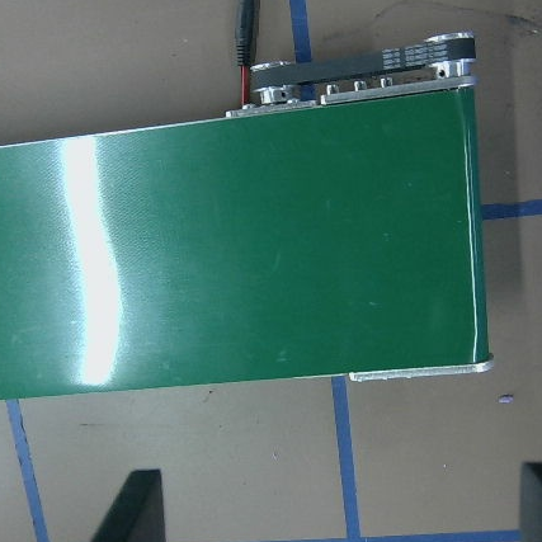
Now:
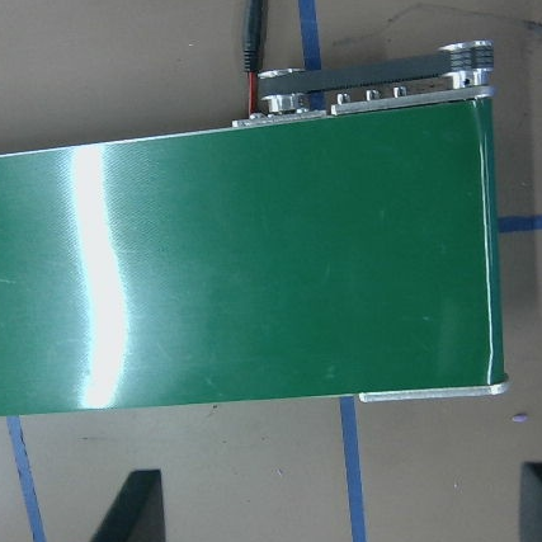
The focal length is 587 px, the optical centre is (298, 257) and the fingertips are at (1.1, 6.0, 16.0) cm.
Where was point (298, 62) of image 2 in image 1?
[289, 56]
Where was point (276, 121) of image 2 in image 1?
[267, 111]
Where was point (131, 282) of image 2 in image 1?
[124, 268]
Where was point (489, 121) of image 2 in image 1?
[472, 109]
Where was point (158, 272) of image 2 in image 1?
[152, 259]
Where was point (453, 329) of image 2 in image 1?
[439, 309]
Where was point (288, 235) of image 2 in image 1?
[280, 220]
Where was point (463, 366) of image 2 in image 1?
[450, 345]
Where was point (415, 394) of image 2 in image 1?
[403, 372]
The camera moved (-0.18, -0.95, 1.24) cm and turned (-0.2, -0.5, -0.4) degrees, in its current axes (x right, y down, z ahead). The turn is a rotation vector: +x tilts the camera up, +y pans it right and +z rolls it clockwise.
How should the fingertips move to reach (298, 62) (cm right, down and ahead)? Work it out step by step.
Same point in image 1: (289, 56)
Lens distortion: small
With the camera's turn undone = (289, 56) rotated by (0.2, 0.5, 0.4) degrees = (296, 54)
Parallax in y = 54 − 62 = -8 px, too small to triangulate
Estimated depth ≈ 35.8 cm
Right of the camera = (x − centre x) × depth ÷ focal length = (298 − 298) × 35.8 ÷ 587 = 0.0 cm
Down from the camera = (y − centre y) × depth ÷ focal length = (62 − 257) × 35.8 ÷ 587 = -11.9 cm
Offset = (right, down, depth) − fingertips = (0.0, -11.9, 35.8) − (1.1, 6.0, 16.0) = (-1.1, -17.9, 19.8) cm
Between the fingers? no
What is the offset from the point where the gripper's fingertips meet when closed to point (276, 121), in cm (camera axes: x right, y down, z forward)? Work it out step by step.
Same point in image 1: (267, 111)
Lens distortion: small
With the camera's turn undone = (267, 111) rotated by (0.2, 0.5, 0.4) degrees = (273, 109)
Parallax in y = 109 − 121 = -12 px
Pixels from centre = 109 − 257 = -148 px
Depth = (focal length × move down − pixels from centre × move ahead) ÷ parallax = (587 × (-0.95) − (-148) × 1.24) ÷ (-12) = (-557.65 − (-183.52)) ÷ (-12) = -374.13 ÷ (-12) = 31.2 cm
Right of the camera = (x − centre x) × depth ÷ focal length = (276 − 298) × 31.2 ÷ 587 = -1.2 cm
Down from the camera = (y − centre y) × depth ÷ focal length = (121 − 257) × 31.2 ÷ 587 = -7.2 cm
Offset = (right, down, depth) − fingertips = (-1.2, -7.2, 31.2) − (1.1, 6.0, 16.0) = (-2.3, -13.2, 15.2) cm
Between the fingers? no
